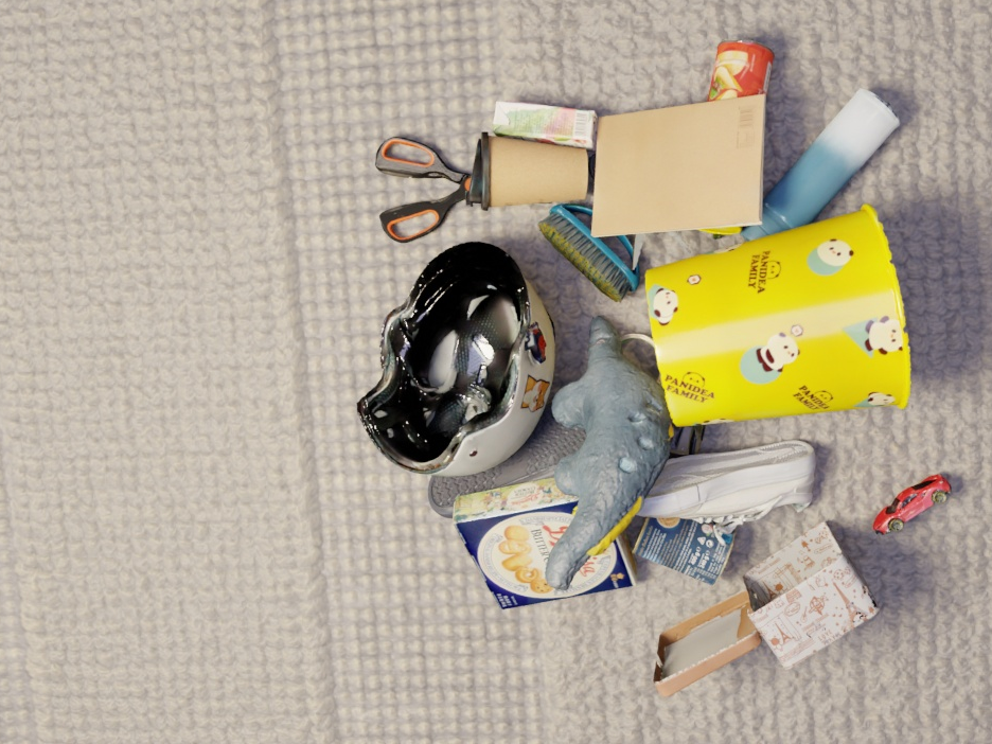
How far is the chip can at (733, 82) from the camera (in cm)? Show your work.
Opposite edges: (746, 41), (712, 235)
Real size parallel to the image plane: about 23.0 cm
Size in the image = sqrt((746 - 712)^2 + (235 - 41)^2) = 197 px
Focal length: about 970 px
Distance from the camera = focal length * real size / size in the image = 970 * 23.0 / 197 = 113.2 cm
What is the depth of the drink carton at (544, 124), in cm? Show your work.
Opposite edges: (492, 119), (594, 130)
Real size parallel to the image plane: about 12.5 cm
Size in the image = sqrt((594 - 492)^2 + (130 - 119)^2) = 103 px
Distance from the camera = focal length * real size / size in the image = 970 * 12.5 / 103 = 117.7 cm
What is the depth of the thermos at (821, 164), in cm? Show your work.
Opposite edges: (874, 92), (745, 239)
Real size parallel to the image plane: about 23.1 cm
Size in the image = sqrt((874 - 745)^2 + (239 - 92)^2) = 196 px
Distance from the camera = focal length * real size / size in the image = 970 * 23.1 / 196 = 114.3 cm
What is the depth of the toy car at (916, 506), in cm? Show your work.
Opposite edges: (873, 529), (947, 480)
Real size parallel to the image plane: about 10.8 cm
Size in the image = sqrt((947 - 873)^2 + (529 - 480)^2) = 89 px
Distance from the camera = focal length * real size / size in the image = 970 * 10.8 / 89 = 117.7 cm
